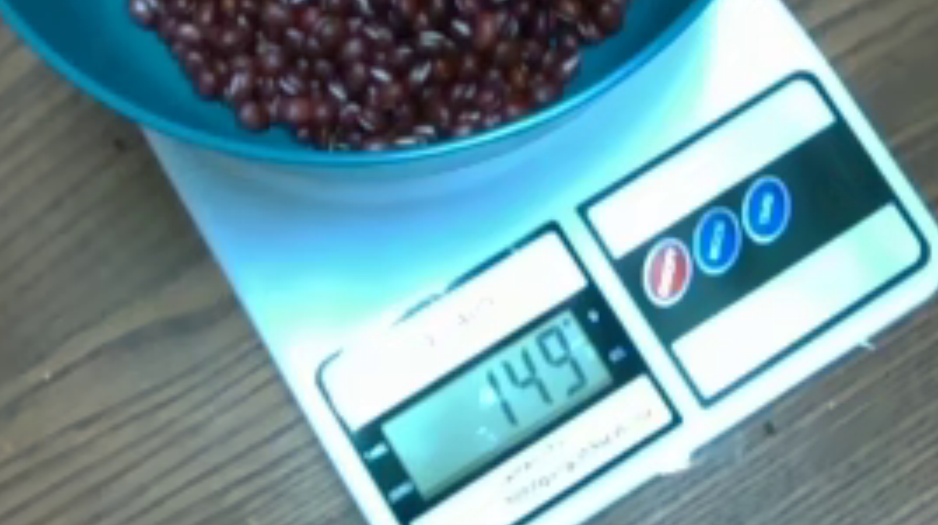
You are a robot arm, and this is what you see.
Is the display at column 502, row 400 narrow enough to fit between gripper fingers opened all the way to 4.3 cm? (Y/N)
Y
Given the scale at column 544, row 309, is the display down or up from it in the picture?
down
